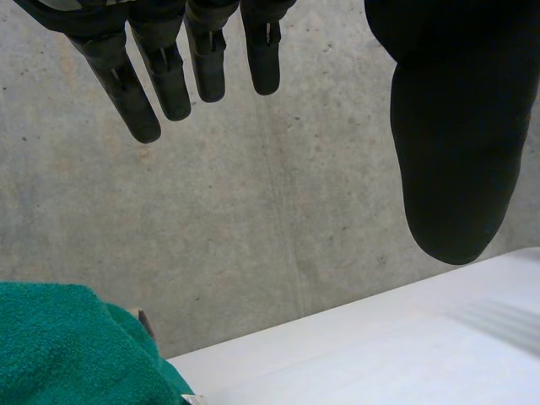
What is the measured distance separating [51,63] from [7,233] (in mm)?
320

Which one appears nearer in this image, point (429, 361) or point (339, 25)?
point (429, 361)

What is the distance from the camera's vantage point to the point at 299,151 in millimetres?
720

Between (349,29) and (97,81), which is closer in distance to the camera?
(97,81)

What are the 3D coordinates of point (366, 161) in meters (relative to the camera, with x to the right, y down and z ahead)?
(0.220, -0.101, 0.759)

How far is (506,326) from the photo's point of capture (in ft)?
1.658

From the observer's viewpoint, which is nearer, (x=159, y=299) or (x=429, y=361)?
(x=429, y=361)

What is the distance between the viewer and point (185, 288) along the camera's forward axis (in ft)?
2.180

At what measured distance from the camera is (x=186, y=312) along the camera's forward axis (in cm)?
66.5

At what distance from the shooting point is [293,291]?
71.8cm

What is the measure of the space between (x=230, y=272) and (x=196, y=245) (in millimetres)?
92

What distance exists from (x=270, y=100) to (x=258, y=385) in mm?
536

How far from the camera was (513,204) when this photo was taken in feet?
2.819

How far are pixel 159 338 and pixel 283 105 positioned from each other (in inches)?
21.37

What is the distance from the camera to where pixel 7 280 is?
591 millimetres

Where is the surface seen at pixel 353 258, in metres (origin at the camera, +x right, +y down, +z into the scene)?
(0.187, 0.121, 0.752)

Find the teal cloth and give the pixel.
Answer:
(68, 346)

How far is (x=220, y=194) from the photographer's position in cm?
68.1
